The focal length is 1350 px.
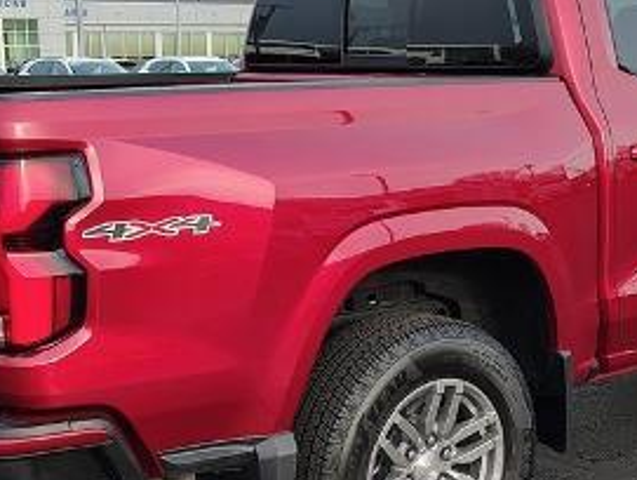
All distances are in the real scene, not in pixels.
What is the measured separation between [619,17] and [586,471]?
5.51ft

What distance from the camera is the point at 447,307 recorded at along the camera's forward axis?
4.02 metres

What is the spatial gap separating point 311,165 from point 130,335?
0.63 metres

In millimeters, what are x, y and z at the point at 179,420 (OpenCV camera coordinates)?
(-326, 425, 3205)

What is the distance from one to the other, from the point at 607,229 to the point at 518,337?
434 mm

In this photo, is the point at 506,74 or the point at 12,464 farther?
the point at 506,74

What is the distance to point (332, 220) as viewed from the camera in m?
3.37

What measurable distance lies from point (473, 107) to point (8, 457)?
1588mm

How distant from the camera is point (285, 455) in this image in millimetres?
3328

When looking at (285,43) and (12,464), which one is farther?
(285,43)

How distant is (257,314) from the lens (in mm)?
3264

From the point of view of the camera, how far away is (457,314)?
4.08 meters

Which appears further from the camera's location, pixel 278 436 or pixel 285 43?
pixel 285 43

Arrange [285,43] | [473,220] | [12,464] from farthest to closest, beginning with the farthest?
[285,43] > [473,220] > [12,464]

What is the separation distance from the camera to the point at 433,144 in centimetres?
362

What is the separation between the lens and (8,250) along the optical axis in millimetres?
2931

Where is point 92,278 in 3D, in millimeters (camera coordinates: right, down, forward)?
(-489, 85, 2972)

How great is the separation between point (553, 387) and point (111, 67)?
92.4ft

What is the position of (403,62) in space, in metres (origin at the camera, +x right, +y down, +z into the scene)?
(0.29, -0.61, 4.65)

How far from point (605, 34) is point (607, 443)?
1800 millimetres

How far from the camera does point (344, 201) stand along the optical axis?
11.1 ft

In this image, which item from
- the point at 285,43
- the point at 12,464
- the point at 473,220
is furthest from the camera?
the point at 285,43

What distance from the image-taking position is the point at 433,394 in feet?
12.1
